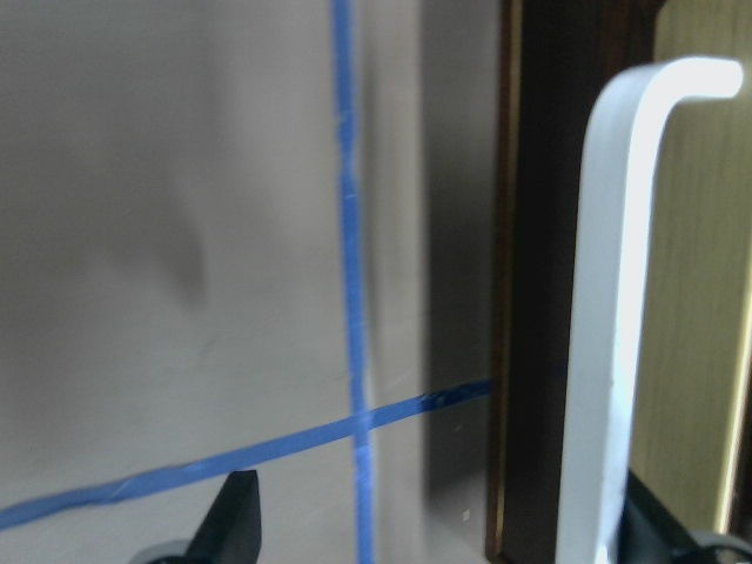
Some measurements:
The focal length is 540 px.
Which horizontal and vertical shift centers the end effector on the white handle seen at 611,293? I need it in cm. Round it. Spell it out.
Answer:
four centimetres to the right and six centimetres up
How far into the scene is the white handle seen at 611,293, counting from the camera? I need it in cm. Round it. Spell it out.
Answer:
thirteen centimetres
